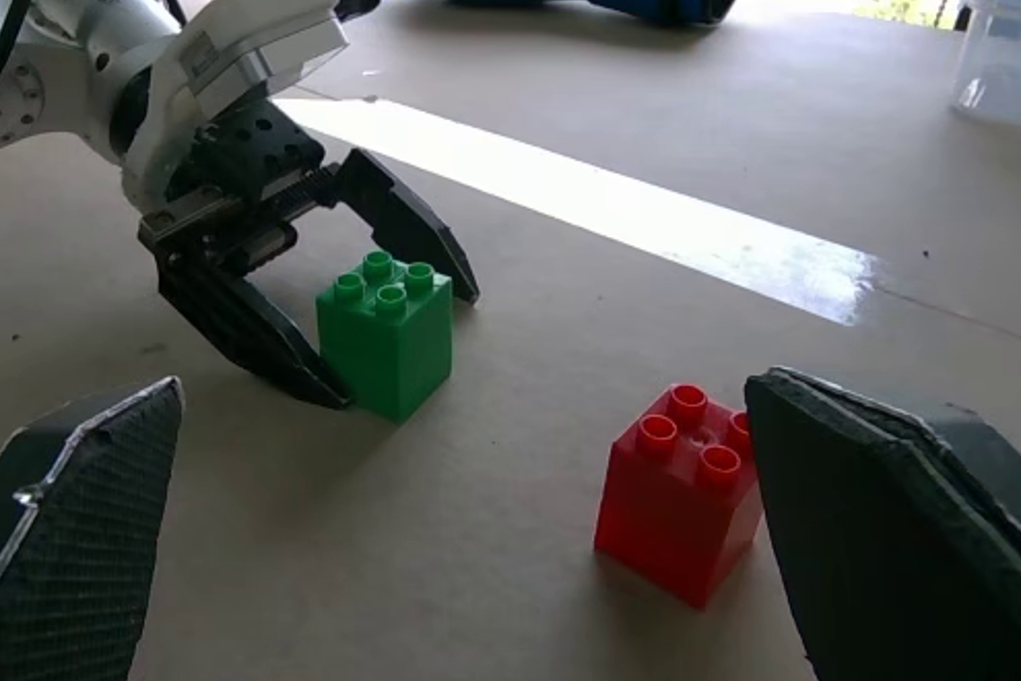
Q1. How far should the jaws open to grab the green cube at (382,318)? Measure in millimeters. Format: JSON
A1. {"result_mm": 41}

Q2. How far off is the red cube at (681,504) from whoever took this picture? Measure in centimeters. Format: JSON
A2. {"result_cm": 18.8}

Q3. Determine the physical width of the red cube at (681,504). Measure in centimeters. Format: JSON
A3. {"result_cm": 4.1}

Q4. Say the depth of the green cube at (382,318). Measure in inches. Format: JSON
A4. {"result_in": 9.5}

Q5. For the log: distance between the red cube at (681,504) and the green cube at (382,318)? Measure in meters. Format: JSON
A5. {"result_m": 0.097}

